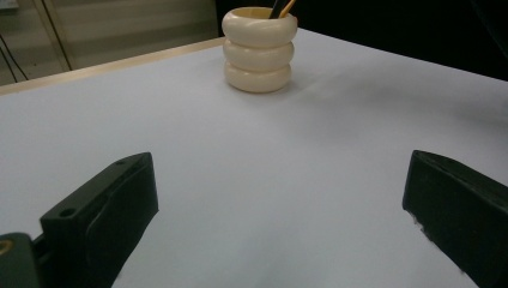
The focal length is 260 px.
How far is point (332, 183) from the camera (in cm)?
24.0
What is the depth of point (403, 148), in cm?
28.6
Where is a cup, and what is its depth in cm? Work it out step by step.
Position in the image: (260, 51)
Edge pixels: (223, 49), (292, 45)
Size in pixels = sqrt((292 - 223)^2 + (49 - 45)^2) = 69 px
Physical size: about 9.6 cm
Depth = focal length * physical size / size in pixels = 260 * 9.6 / 69 = 36.2 cm
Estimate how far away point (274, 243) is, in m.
0.189
